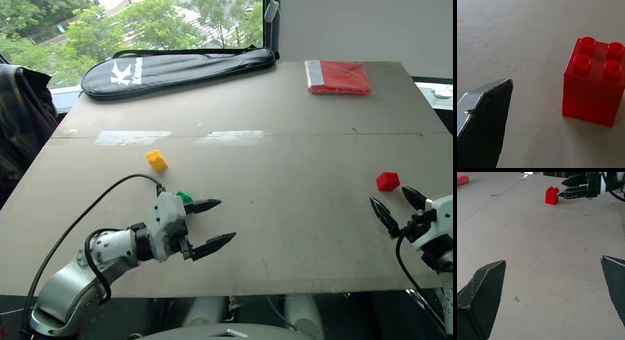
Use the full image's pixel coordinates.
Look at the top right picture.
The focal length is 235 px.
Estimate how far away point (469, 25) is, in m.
0.185
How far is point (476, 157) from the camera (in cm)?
6.7
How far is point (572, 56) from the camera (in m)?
0.118
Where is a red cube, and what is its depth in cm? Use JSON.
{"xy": [595, 81], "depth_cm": 11.5}
